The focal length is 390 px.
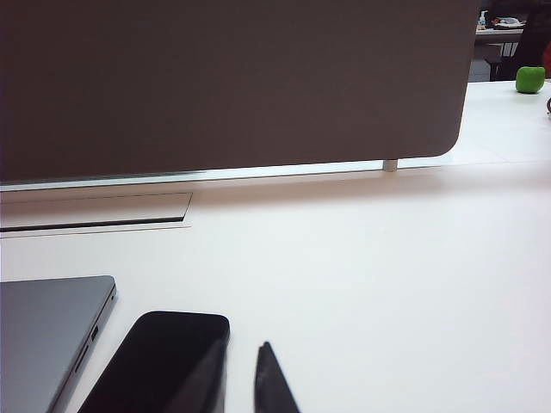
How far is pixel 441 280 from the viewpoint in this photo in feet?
1.250

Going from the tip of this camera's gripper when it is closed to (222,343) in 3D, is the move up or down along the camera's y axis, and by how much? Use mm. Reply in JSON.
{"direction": "down", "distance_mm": 72}

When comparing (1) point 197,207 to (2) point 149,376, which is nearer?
(2) point 149,376

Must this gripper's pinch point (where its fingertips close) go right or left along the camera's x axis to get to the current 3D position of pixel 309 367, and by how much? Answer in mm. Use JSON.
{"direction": "right", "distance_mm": 31}

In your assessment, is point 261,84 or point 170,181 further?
point 170,181

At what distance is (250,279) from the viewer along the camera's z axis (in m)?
0.396

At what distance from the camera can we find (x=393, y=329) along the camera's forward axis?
1.066ft

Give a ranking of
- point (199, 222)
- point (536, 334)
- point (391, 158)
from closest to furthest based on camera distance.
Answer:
point (536, 334)
point (199, 222)
point (391, 158)

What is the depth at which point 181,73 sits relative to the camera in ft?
1.795

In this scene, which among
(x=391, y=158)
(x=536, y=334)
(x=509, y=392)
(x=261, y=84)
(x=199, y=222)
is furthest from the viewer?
(x=391, y=158)

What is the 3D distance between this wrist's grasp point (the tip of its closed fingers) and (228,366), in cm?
22.1

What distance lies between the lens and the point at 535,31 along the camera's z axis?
2733 mm

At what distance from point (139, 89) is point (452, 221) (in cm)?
45.7

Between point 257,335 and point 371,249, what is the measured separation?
0.174 m

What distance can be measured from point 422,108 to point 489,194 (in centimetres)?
15.7

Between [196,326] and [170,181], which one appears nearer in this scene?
[196,326]

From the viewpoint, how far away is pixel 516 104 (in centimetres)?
103.7

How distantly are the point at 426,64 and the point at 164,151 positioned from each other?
40.6cm

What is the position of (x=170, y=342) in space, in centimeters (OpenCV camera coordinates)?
(-8.6, 10.8, 30.7)

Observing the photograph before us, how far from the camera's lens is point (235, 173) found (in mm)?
670

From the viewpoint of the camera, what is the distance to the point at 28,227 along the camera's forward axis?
0.521 meters

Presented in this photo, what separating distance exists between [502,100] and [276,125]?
2.661 ft

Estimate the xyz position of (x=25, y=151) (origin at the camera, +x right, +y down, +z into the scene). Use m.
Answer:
(-0.386, -0.081, 0.595)

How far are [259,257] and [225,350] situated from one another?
0.446 ft

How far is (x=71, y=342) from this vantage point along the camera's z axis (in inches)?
11.87

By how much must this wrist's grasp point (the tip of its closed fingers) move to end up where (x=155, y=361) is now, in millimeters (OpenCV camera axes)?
(-83, 78, 193)

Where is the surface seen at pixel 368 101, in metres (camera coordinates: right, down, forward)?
(0.131, -0.154, 0.581)
